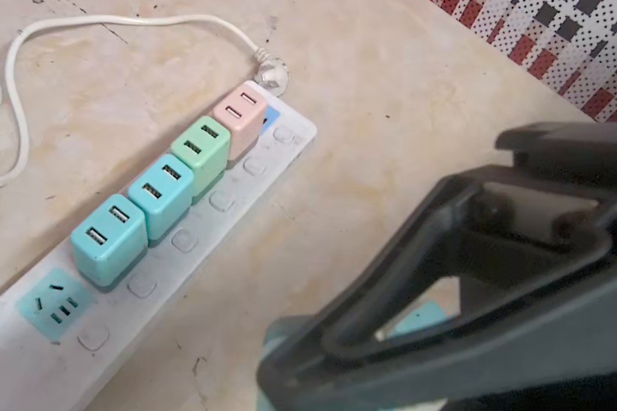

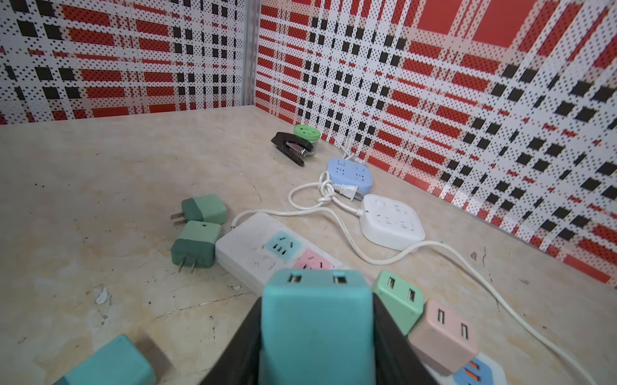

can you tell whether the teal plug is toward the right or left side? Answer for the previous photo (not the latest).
left

